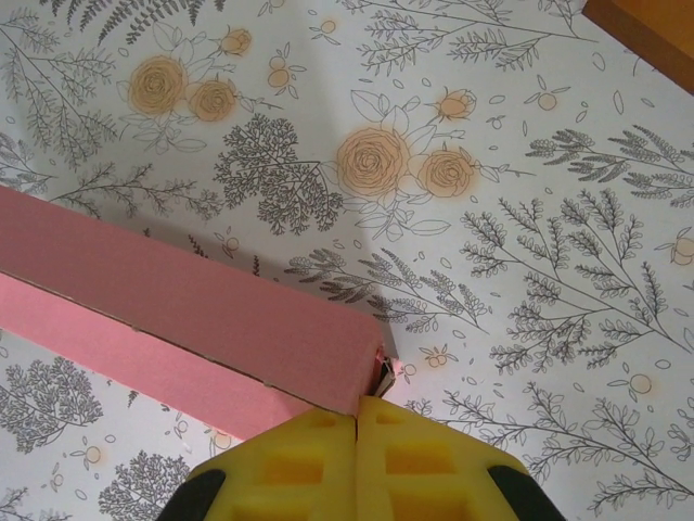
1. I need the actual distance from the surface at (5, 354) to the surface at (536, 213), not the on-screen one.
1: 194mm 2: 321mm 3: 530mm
2
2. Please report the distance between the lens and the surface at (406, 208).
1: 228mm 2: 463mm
1
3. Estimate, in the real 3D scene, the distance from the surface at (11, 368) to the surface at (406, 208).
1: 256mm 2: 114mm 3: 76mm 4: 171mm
1
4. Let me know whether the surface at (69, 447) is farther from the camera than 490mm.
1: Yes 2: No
2
